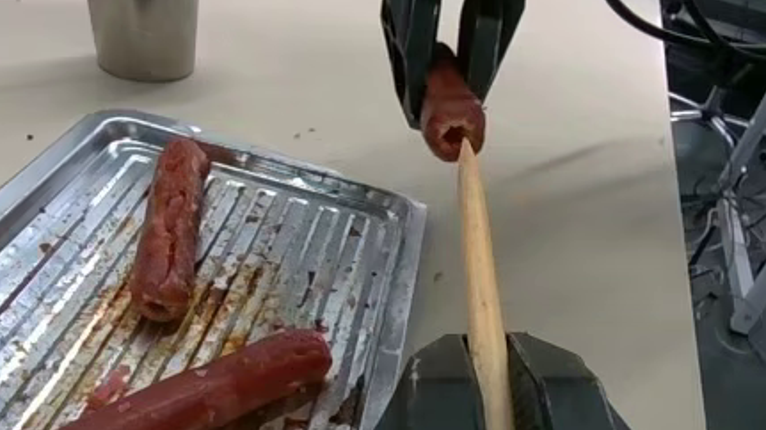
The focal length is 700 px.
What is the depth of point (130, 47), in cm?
34.6
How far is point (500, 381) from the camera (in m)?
0.090
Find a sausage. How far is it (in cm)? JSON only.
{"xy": [452, 107], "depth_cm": 17.7}
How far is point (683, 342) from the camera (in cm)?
27.1
